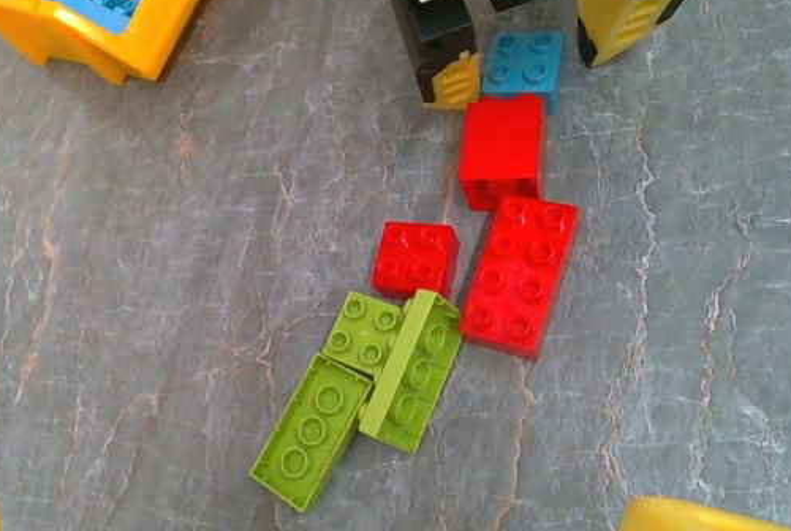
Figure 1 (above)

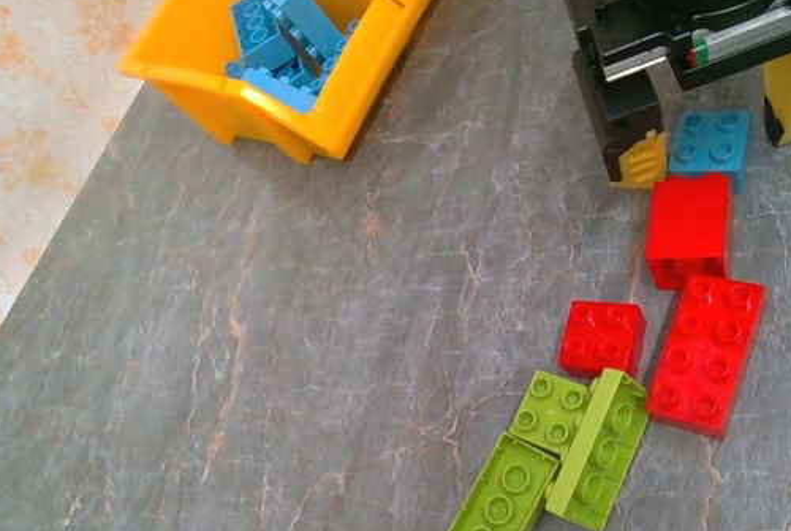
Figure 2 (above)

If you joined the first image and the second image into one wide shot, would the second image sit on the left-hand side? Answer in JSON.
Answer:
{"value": "yes"}
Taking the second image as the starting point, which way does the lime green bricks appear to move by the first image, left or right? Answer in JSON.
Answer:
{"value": "left"}
